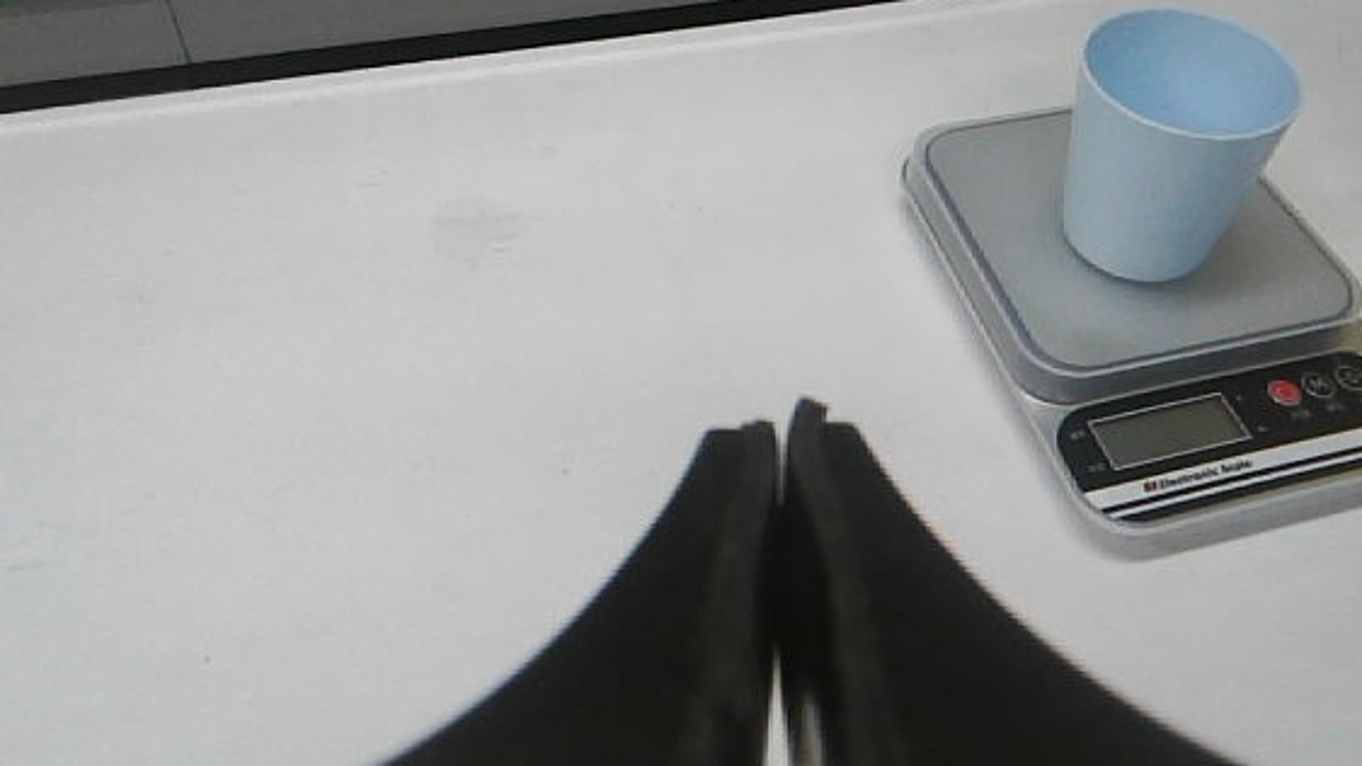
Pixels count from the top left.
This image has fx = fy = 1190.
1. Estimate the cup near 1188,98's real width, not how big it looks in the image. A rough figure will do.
7 centimetres.
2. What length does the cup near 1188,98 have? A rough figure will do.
10 centimetres.
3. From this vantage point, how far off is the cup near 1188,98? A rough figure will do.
46 centimetres.
